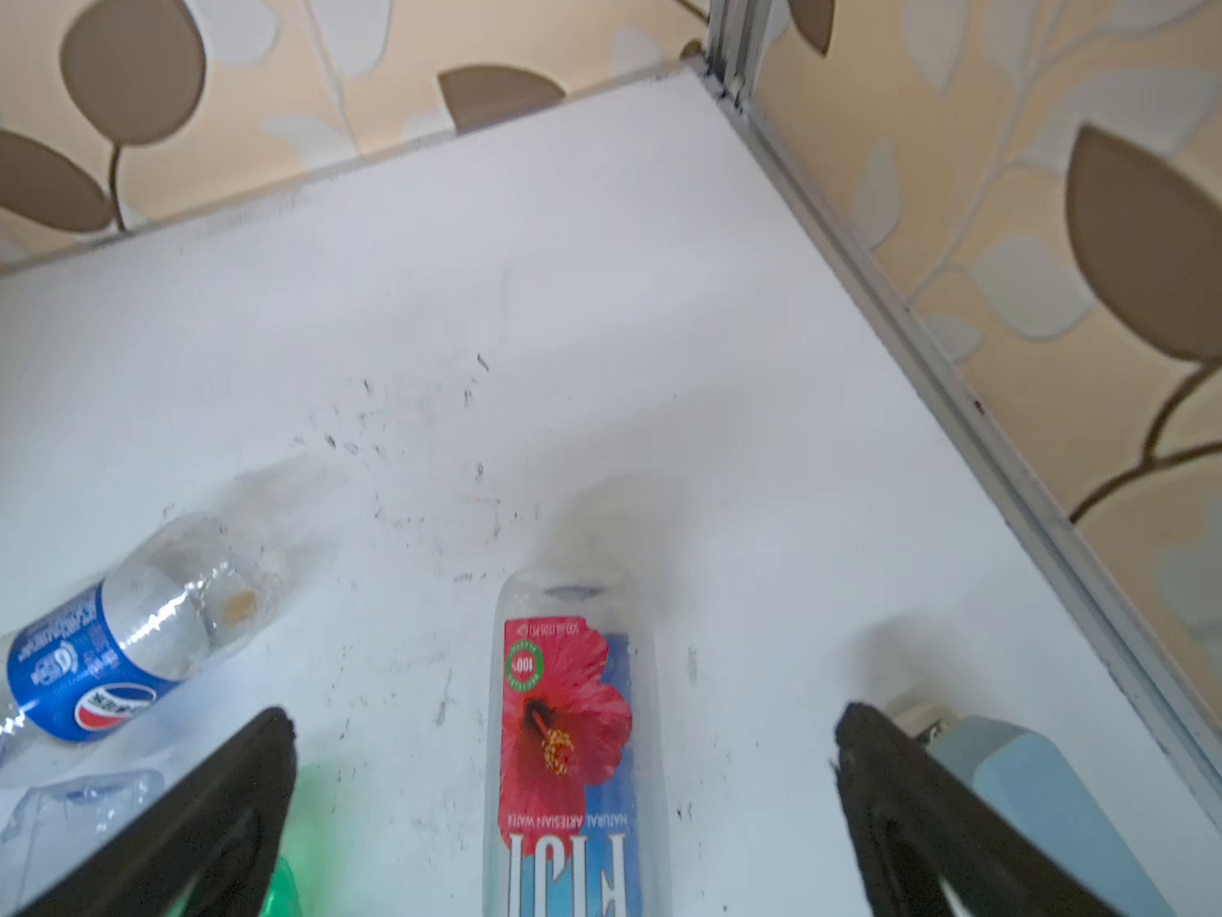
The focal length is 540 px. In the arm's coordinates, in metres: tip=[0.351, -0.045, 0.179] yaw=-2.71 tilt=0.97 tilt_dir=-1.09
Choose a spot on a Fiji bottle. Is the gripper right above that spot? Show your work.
Fiji bottle: pixel (561, 714)
Spot straight below the gripper: (583, 744)
Error right in the image ≈ -0.007 m
Error up in the image ≈ 0.009 m
Image right, in the arm's axes = (cos(yaw), sin(yaw)) = (cos(-2.71), sin(-2.71)) = (-0.908, -0.418)
Image up, in the arm's axes = (-sin(yaw), cos(yaw)) = (0.418, -0.908)
Move = error right * image right + error up * image up = -0.007 * (-0.908, -0.418) + 0.009 * (0.418, -0.908) = (0.010, -0.005) m
New position = tip + move = (0.351, -0.045) + (0.010, -0.005) = (0.361, -0.050) m
Distance to move = sqrt(0.010^2 + (-0.005)^2) = 0.011 m
Lined up (within 0.02 m)? 0.011 < 0.02, so yes
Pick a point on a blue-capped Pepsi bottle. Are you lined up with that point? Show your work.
Blue-capped Pepsi bottle: pixel (107, 663)
Spot straight below the gripper: (583, 744)
Error right in the image ≈ -0.192 m
Error up in the image ≈ 0.029 m
Image right, in the arm's axes = (cos(yaw), sin(yaw)) = (cos(-2.71), sin(-2.71)) = (-0.908, -0.418)
Image up, in the arm's axes = (-sin(yaw), cos(yaw)) = (0.418, -0.908)
Move = error right * image right + error up * image up = -0.192 * (-0.908, -0.418) + 0.029 * (0.418, -0.908) = (0.186, 0.054) m
New position = tip + move = (0.351, -0.045) + (0.186, 0.054) = (0.537, 0.009) m
Distance to move = sqrt(0.186^2 + 0.054^2) = 0.194 m
Lined up (within 0.02 m)? 0.194 >= 0.02, so no
